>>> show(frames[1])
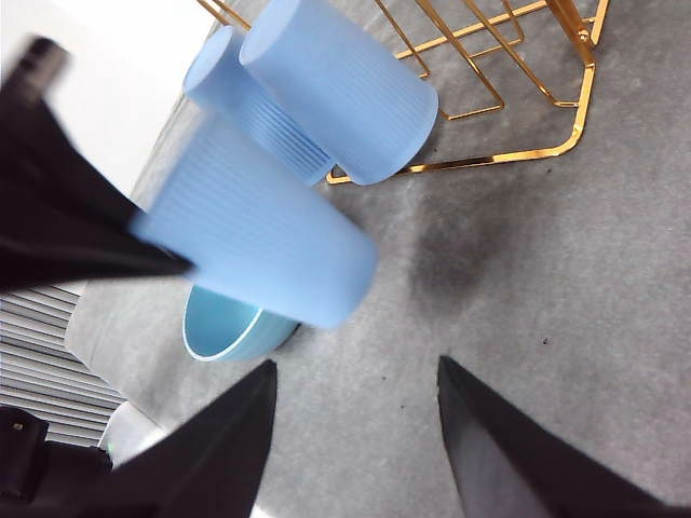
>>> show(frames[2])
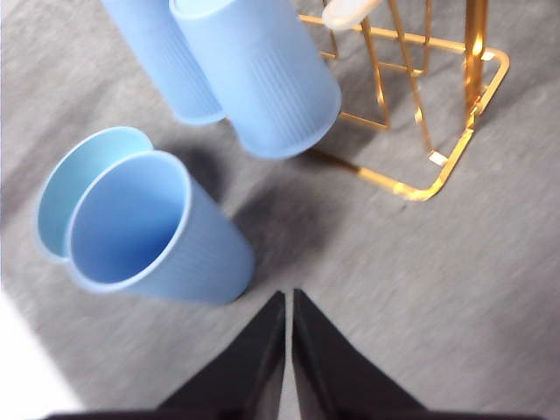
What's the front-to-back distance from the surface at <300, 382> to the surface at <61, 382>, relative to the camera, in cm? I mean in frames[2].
21.8
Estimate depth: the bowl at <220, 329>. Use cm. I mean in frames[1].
41.5
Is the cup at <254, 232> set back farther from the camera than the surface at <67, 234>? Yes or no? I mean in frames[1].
yes
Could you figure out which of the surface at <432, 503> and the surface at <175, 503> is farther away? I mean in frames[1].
surface at <432, 503>
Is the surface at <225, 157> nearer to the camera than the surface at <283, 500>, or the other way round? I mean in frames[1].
surface at <225, 157>
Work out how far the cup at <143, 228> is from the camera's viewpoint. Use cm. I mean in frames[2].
28.5
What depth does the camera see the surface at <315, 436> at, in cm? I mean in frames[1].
33.2
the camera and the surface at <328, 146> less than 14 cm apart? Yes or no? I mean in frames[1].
no
